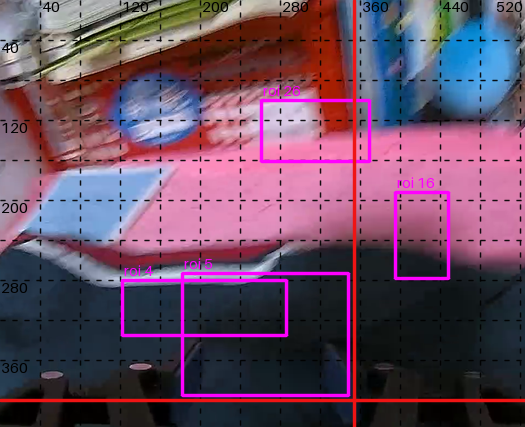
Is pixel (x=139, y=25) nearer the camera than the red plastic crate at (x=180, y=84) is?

yep

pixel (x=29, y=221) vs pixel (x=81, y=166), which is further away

pixel (x=81, y=166)

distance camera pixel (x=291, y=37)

around 29.6 centimeters

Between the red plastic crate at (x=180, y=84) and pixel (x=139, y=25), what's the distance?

around 9.2 centimeters

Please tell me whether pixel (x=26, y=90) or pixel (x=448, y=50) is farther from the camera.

pixel (x=26, y=90)

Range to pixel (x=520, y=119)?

around 29.8 centimeters

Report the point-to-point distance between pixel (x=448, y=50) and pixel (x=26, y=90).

around 41.0 centimeters

